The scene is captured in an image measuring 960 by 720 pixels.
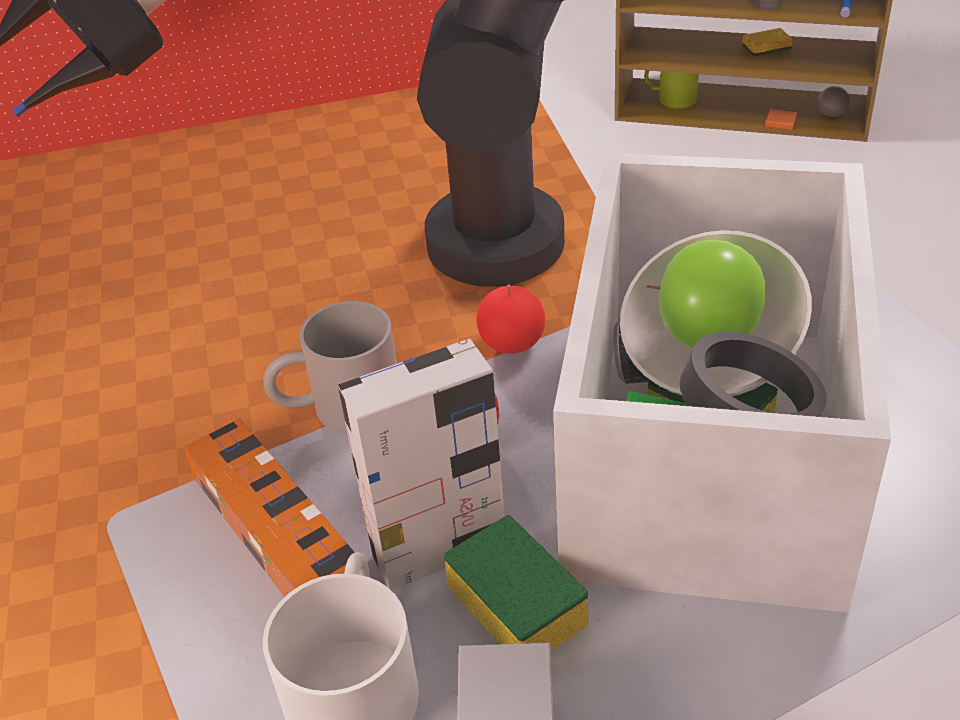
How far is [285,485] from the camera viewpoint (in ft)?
2.811

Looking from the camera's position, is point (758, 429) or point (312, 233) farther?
point (312, 233)

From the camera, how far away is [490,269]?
106.7 cm

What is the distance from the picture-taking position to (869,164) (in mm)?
2397

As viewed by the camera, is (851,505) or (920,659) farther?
(920,659)

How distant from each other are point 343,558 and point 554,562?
0.147m

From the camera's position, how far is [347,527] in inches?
34.43

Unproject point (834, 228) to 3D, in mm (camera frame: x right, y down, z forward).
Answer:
(284, -105, 919)

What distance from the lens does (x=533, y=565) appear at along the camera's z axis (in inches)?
31.04

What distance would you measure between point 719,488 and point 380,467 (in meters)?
0.218

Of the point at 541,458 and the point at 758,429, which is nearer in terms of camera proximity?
the point at 758,429

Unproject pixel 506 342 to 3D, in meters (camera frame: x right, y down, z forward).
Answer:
(0.023, -0.015, 0.980)

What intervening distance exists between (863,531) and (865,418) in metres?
0.086

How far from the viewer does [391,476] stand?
2.476 feet

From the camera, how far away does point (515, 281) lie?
1079 millimetres

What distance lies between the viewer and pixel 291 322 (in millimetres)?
1065

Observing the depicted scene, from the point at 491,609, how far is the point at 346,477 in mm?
199
